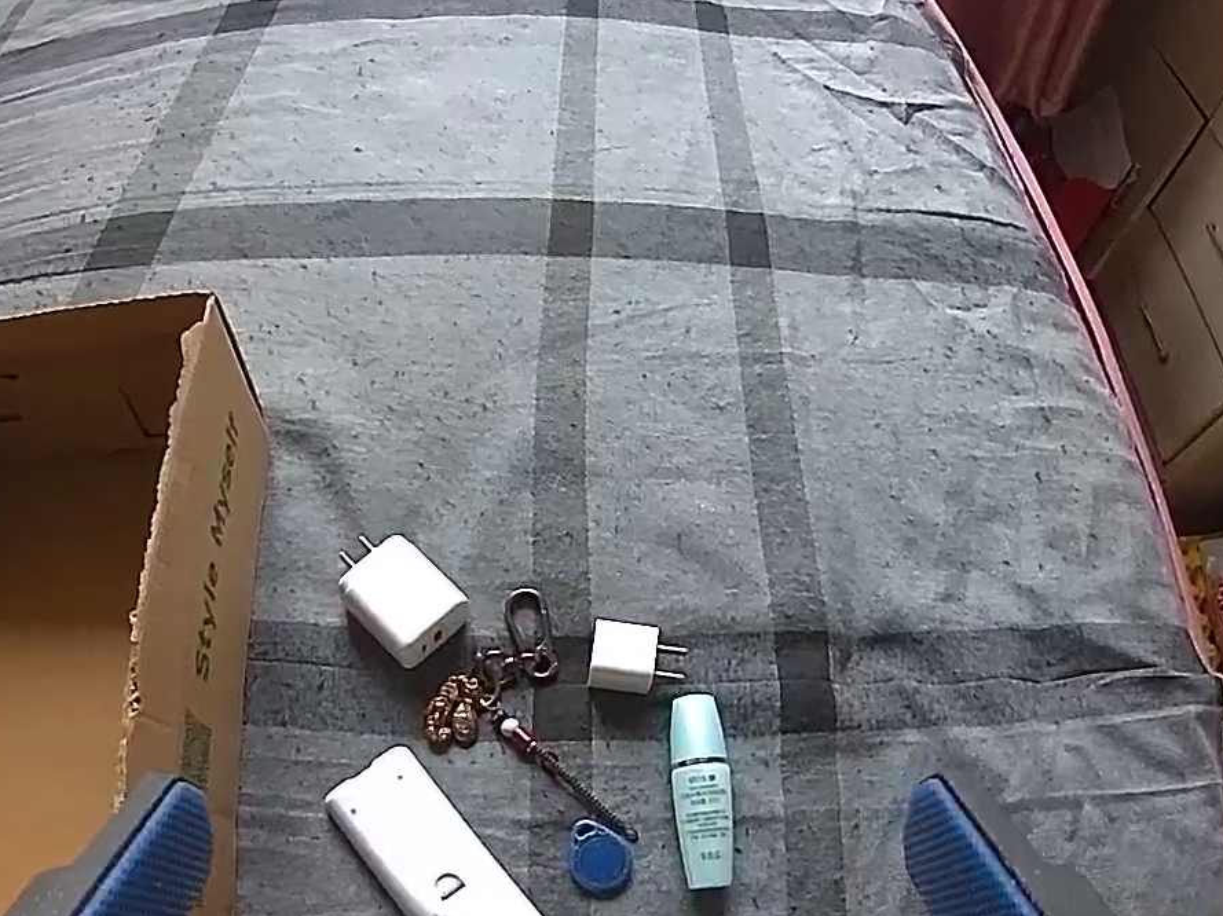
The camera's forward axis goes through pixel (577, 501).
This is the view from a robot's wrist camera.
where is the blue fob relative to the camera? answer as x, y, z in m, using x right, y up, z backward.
(0.013, -0.141, -0.351)
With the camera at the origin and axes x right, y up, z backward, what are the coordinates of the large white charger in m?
(-0.076, -0.032, -0.386)
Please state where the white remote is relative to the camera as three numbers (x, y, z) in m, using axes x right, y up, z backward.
(-0.048, -0.149, -0.334)
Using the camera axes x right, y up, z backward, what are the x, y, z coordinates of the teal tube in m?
(0.057, -0.110, -0.350)
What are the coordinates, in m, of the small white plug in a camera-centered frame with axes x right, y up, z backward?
(0.028, -0.055, -0.377)
